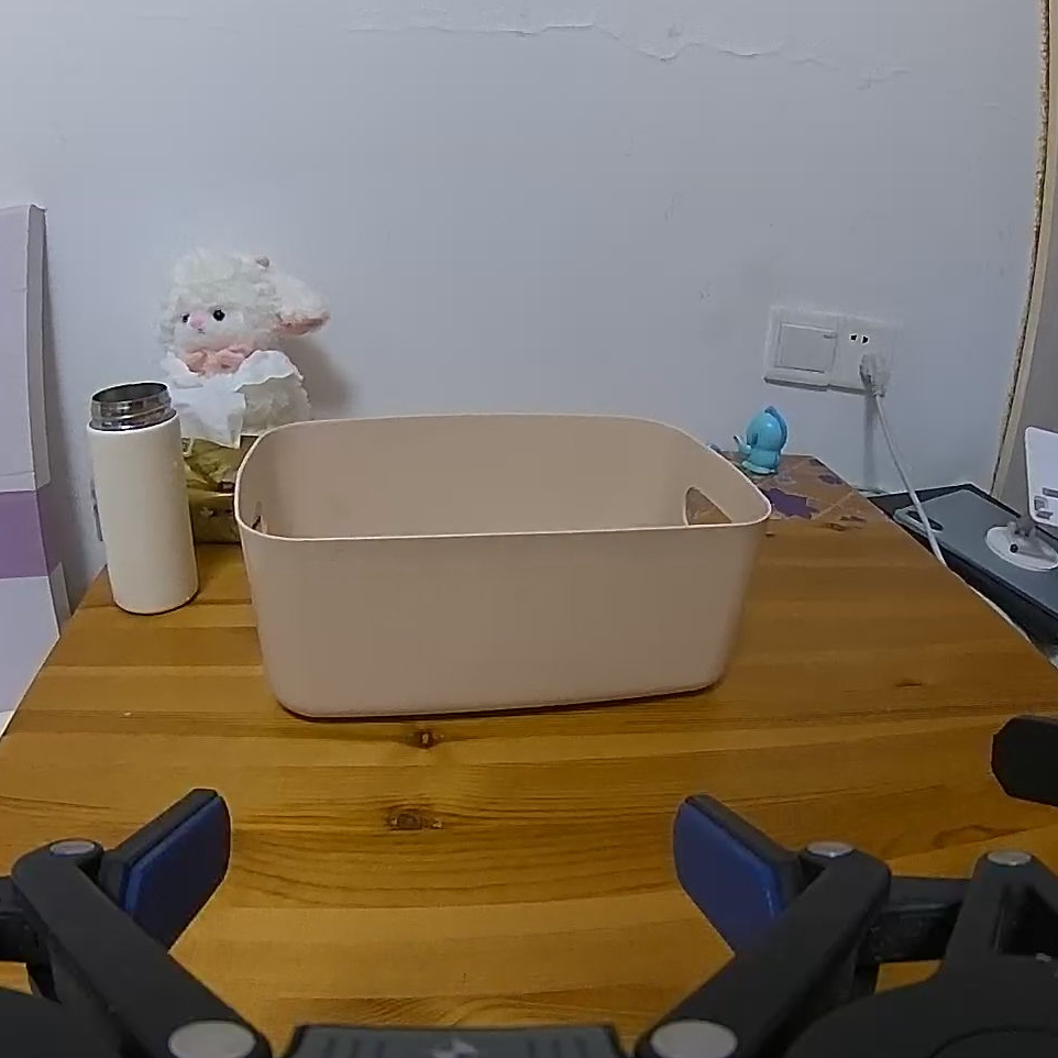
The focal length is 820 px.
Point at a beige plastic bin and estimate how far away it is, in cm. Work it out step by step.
Location: (426, 562)
Opposite edges: (249, 572), (755, 551)
Size in pixels = √((755 − 249)² + (572 − 551)²) = 506 px
Real size ≈ 26.1 cm
Distance from the camera = focal length × real size / size in pixels = 820 × 26.1 / 506 = 42.3 cm
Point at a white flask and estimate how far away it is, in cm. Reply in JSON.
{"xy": [132, 433], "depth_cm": 48.4}
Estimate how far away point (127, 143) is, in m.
0.679
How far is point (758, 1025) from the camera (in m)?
0.061
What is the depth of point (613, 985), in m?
0.301
